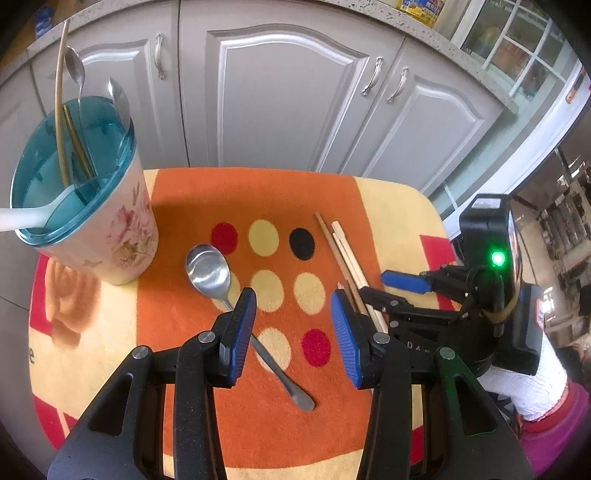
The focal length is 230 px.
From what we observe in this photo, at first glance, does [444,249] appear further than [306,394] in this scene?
Yes

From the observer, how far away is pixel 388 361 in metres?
0.062

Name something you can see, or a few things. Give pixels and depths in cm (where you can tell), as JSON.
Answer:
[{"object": "steel spoon", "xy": [211, 273], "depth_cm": 19.2}, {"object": "green light", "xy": [495, 259]}]

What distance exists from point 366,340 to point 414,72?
0.565m

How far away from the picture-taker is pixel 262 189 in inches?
10.31

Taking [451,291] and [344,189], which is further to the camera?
[344,189]

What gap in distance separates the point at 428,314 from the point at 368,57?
0.480 metres

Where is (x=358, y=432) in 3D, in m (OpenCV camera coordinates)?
(0.065, 0.185, 0.156)

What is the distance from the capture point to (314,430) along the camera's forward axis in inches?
6.01

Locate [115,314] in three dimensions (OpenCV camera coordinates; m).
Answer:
(-0.169, 0.069, 0.162)

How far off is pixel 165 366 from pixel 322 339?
158mm

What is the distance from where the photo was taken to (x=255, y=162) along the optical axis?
607mm

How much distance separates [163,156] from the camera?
0.524m

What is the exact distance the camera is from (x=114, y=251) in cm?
12.7

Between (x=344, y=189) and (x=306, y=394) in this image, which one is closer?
(x=306, y=394)

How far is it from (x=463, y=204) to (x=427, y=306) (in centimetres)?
68.0

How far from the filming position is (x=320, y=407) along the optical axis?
16.5 cm

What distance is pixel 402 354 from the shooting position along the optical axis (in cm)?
6.5
